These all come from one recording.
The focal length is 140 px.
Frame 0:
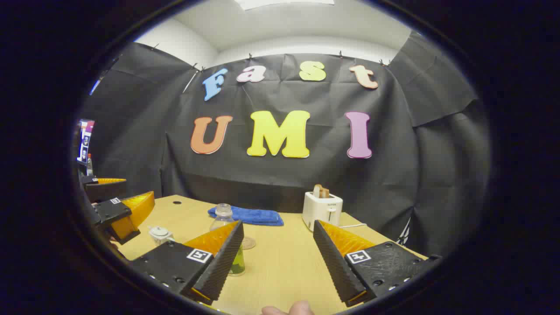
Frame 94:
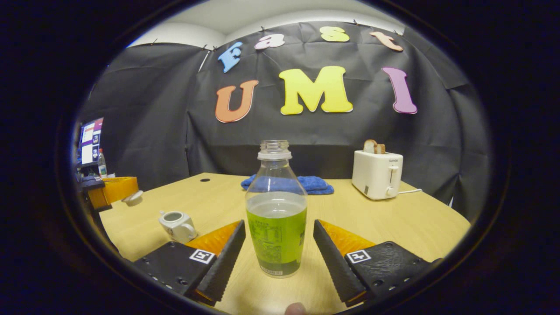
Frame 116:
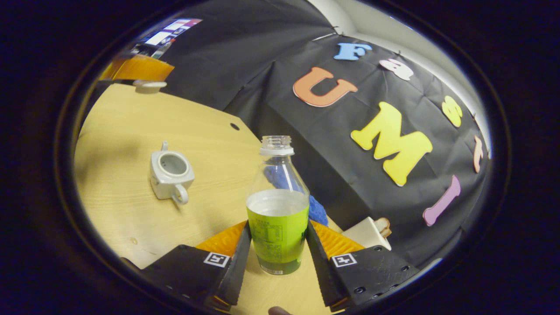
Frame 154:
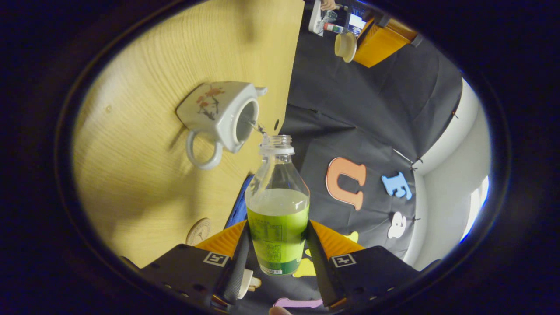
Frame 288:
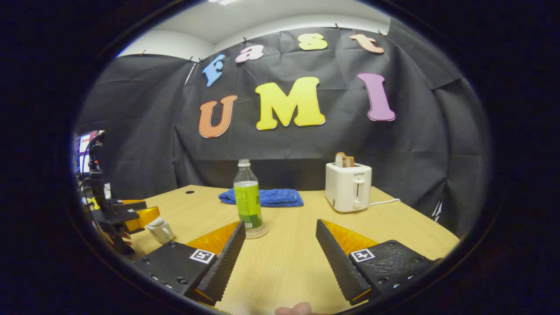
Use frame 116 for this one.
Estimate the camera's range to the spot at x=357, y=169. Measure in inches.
Approx. 22.5 inches

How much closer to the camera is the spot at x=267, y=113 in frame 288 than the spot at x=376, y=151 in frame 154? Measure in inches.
8.3 inches

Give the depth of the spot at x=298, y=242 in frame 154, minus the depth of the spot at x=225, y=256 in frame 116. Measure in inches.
2.0 inches

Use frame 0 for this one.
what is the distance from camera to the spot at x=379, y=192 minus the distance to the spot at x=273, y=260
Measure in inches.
Approx. 14.4 inches

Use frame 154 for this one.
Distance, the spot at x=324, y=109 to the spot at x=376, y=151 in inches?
Approx. 22.3 inches

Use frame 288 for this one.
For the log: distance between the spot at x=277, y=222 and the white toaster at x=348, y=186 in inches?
Approx. 10.4 inches

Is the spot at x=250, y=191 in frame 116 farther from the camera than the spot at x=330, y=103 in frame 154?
No

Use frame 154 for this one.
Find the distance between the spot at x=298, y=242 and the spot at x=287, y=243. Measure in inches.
Approx. 0.5 inches

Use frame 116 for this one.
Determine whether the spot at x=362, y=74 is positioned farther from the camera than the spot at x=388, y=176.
Yes

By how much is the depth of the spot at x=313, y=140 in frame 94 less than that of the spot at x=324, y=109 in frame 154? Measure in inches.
11.3 inches

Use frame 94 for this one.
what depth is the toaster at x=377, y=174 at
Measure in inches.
Approx. 14.8 inches

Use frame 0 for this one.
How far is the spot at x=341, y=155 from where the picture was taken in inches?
Approx. 29.3 inches

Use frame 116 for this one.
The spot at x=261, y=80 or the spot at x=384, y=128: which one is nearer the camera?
The spot at x=384, y=128

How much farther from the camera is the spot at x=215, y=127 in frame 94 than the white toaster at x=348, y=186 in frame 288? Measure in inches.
17.0 inches

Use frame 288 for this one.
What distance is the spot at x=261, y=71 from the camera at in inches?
Approx. 29.4 inches

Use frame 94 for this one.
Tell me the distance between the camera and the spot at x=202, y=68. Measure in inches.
Approx. 35.4 inches

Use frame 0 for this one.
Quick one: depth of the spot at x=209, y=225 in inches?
Approx. 19.6 inches

